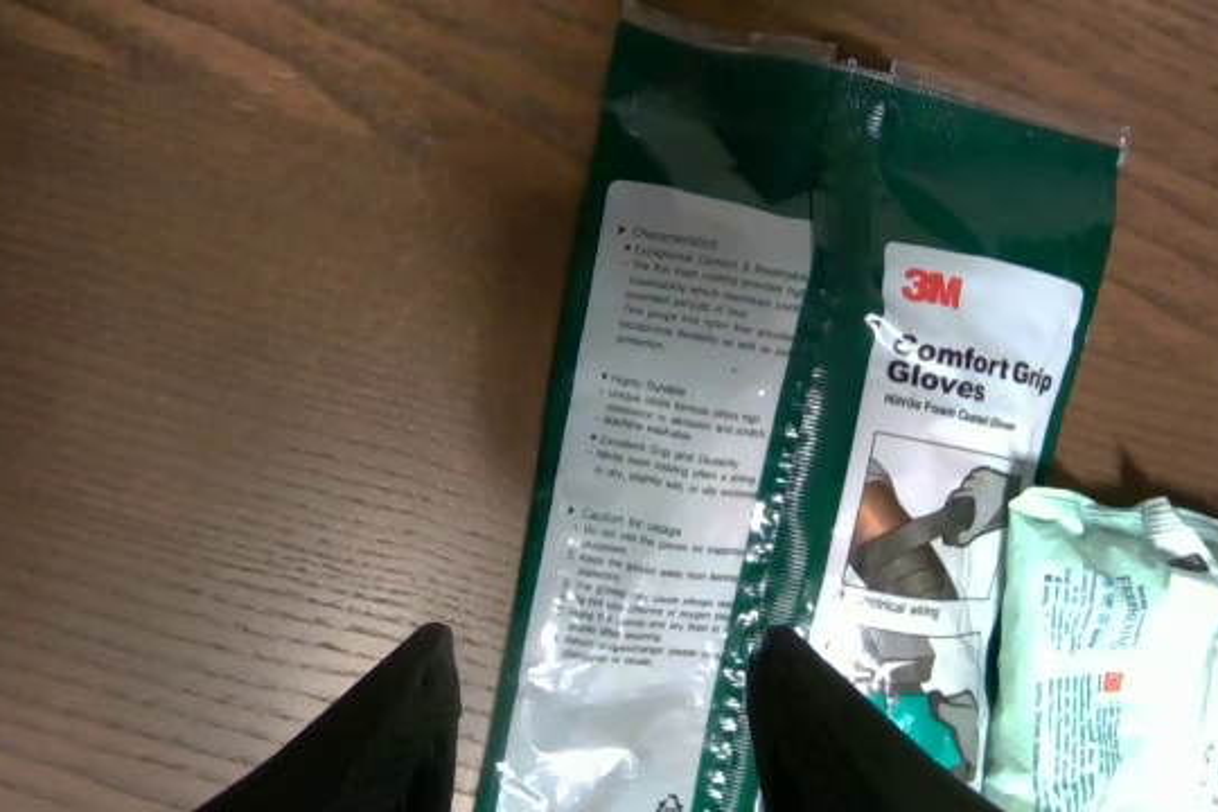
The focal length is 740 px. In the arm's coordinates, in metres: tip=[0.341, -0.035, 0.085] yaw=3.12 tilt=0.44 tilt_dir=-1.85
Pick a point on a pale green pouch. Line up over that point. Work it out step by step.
Pale green pouch: pixel (1151, 643)
Going straight down, the gripper lands at: (552, 532)
Error right in the picture ≈ 0.151 m
Error up in the picture ≈ -0.027 m
Picture right, in the arm's axes = (cos(yaw), sin(yaw)) = (cos(3.12), sin(3.12)) = (-1.000, 0.022)
Picture up, in the arm's axes = (-sin(yaw), cos(yaw)) = (-0.022, -1.000)
Move = error right * picture right + error up * picture up = 0.151 * (-1.000, 0.022) + (-0.027) * (-0.022, -1.000) = (-0.150, 0.030) m
Target = tip + move = (0.341, -0.035) + (-0.150, 0.030) = (0.191, -0.005) m
Distance to move = sqrt((-0.150)^2 + 0.030^2) = 0.153 m
Lined up before the move (within 0.02 m)? 0.153 >= 0.02, so no
